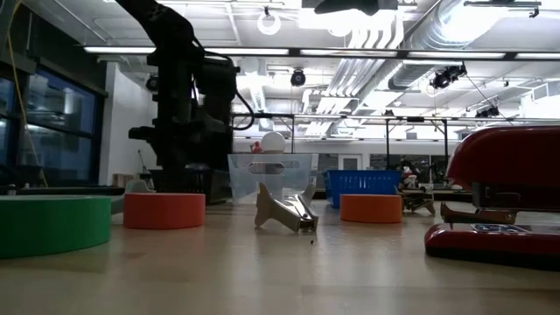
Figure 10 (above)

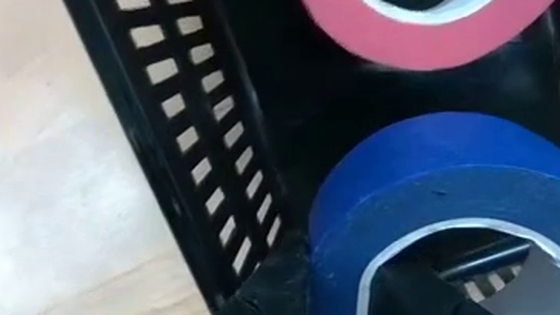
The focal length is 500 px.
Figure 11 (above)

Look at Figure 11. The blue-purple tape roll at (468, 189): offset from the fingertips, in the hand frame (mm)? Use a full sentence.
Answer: Using the gripper's own axes, the move from the fingertips to the blue-purple tape roll at (468, 189) is 20 mm to the right, 26 mm up and 21 mm back.
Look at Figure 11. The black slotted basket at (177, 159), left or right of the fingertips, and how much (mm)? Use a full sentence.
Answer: The side-to-side move that centers the gripper on the black slotted basket at (177, 159) is 30 mm to the left.
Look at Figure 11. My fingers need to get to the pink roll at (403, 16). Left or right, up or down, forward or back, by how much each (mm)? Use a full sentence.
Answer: In the end effector's own frame, reaching the pink roll at (403, 16) takes a move of 15 mm to the right, 52 mm up and 14 mm forward.
